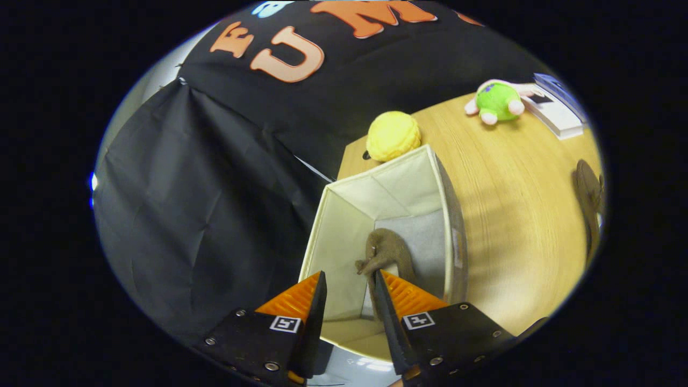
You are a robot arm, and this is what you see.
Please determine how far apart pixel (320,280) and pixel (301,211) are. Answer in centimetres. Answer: 81.9 cm
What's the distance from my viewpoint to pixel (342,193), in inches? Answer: 11.6 in
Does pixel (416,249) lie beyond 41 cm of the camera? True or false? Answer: false
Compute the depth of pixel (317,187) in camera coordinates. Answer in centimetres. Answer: 101.3 cm
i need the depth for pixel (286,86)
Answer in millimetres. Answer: 586 mm
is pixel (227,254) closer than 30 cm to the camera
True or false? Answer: false
